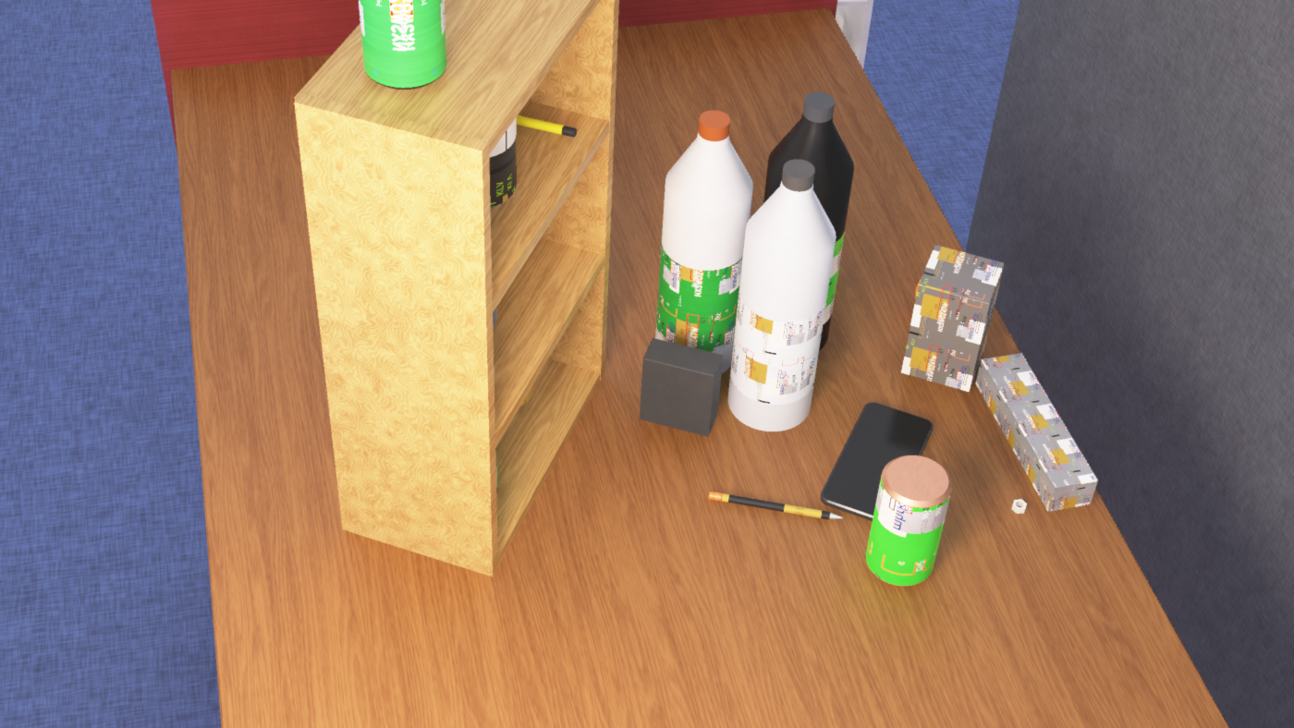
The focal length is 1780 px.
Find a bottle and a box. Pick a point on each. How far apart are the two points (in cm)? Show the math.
Bottle: at (703, 241), depth ≈ 178.4 cm
Box: at (1036, 432), depth ≈ 182.9 cm
Difference in the image plane ≈ 39.3 cm
Depth difference = 182.9 - 178.4 = 4.5 cm
Total distance = sqrt(difference in the image plane^2 + depth difference^2) = sqrt(39.3^2 + 4.5^2) = 39.6 cm
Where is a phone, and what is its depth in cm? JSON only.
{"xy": [870, 456], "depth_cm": 183.4}
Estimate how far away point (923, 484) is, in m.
1.654
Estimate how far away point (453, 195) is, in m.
1.399
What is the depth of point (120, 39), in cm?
399.4
